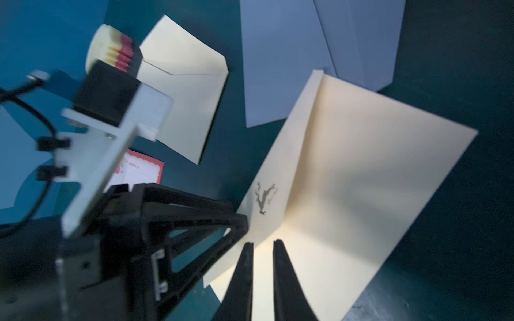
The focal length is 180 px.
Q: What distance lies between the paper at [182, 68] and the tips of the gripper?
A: 25.9 cm
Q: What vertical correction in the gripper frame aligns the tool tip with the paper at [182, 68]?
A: 7.1 cm up
